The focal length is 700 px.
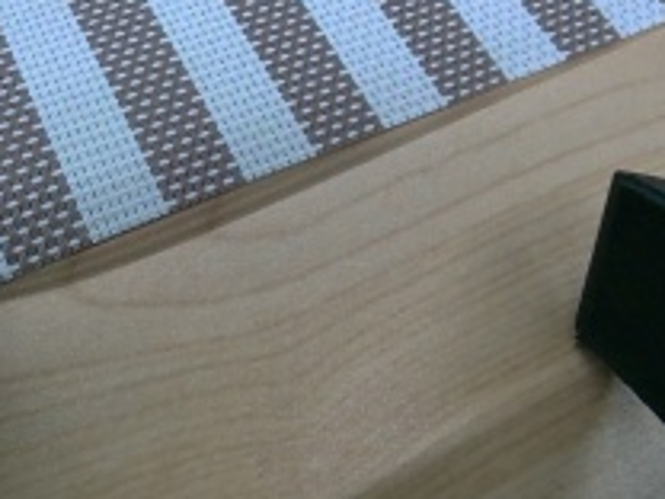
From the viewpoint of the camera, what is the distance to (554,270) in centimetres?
10.7

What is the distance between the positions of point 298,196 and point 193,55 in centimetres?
2.9

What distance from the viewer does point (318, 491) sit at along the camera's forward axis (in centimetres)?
9.0

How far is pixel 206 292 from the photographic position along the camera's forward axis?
0.312 feet

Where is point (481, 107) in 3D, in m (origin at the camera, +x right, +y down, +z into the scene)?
(0.023, -0.022, 0.114)

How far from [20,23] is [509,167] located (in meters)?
0.080

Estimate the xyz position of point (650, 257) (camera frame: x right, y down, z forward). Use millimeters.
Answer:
(33, 1, 82)

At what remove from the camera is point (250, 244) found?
0.099m

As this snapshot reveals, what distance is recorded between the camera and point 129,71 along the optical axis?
0.341 feet

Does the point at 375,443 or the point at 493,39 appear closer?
the point at 375,443

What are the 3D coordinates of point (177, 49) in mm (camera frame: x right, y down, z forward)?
(-25, -32, 107)

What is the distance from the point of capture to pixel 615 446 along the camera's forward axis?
0.100m

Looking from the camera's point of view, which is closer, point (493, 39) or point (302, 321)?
point (302, 321)

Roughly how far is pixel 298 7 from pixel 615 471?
0.267ft

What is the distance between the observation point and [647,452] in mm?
100

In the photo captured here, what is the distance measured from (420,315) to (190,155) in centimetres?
4.0

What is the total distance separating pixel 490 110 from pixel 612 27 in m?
0.028

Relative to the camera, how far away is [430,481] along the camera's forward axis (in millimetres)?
93

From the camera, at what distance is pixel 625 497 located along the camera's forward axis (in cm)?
9.7

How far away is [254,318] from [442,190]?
0.114 feet

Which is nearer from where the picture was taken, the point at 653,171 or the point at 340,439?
the point at 340,439
